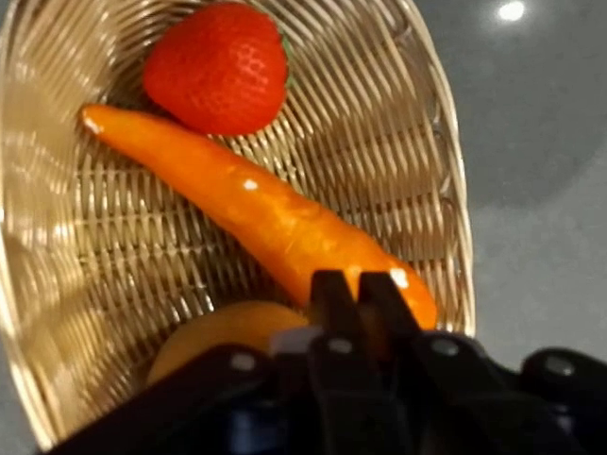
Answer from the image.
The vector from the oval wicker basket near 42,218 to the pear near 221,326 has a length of 66 millimeters.
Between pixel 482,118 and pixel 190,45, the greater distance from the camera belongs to pixel 482,118.
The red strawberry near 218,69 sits 218 millimeters from the camera.
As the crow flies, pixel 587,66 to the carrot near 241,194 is 213 millimeters.
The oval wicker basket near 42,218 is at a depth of 210 millimeters.
